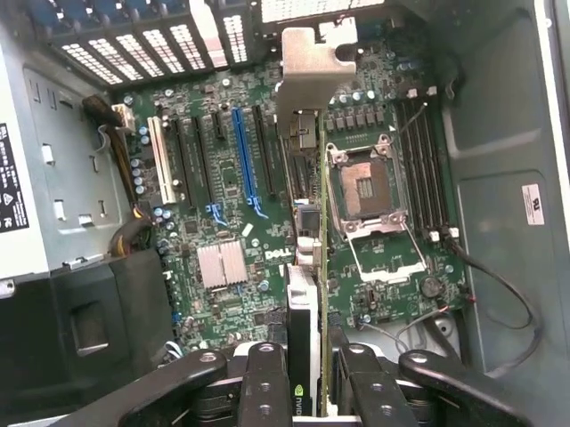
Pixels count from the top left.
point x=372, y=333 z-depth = 0.38 m
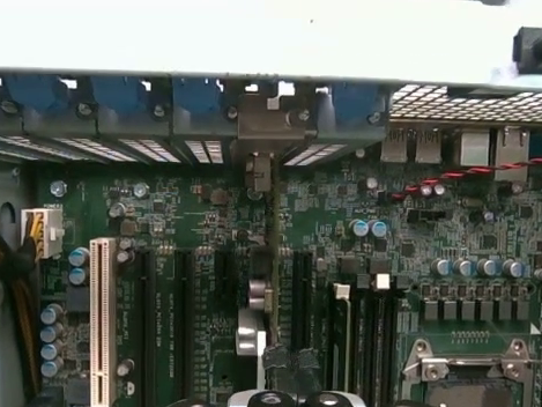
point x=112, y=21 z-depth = 0.09 m
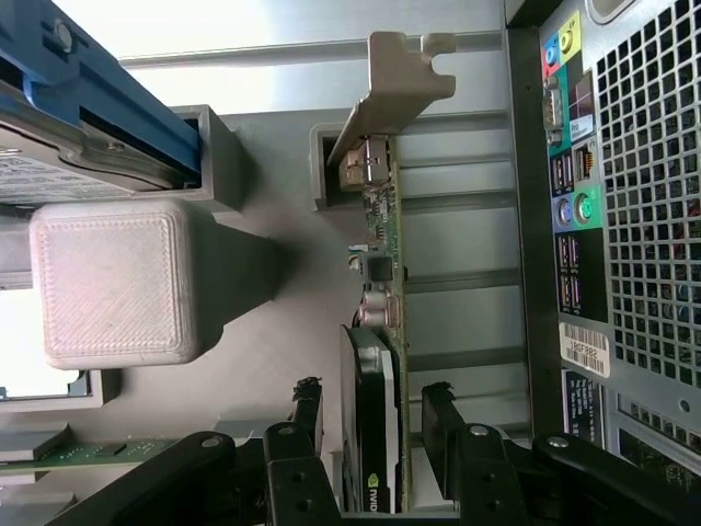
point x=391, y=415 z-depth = 0.14 m
